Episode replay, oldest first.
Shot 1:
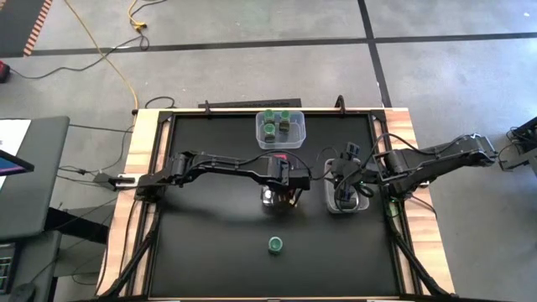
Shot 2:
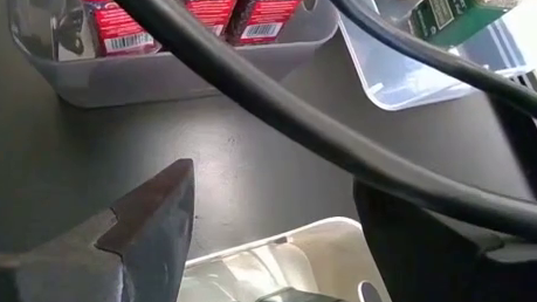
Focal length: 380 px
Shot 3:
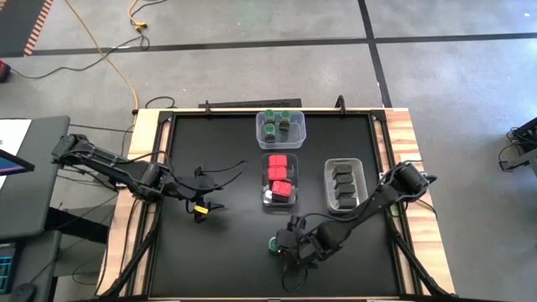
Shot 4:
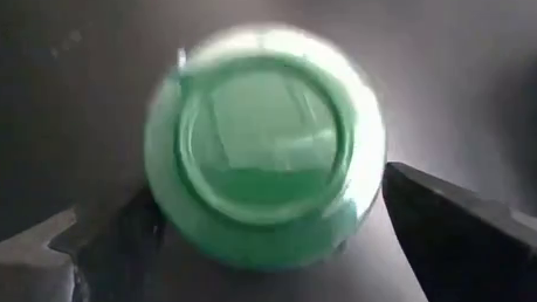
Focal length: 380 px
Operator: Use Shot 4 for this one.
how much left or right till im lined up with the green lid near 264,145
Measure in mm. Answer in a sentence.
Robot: The left/right gap between the gripper fingers and the green lid near 264,145 measures 6mm to the left.
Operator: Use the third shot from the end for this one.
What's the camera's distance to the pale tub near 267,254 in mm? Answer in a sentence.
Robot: Seen from the camera, the pale tub near 267,254 lies at a depth of 272mm.
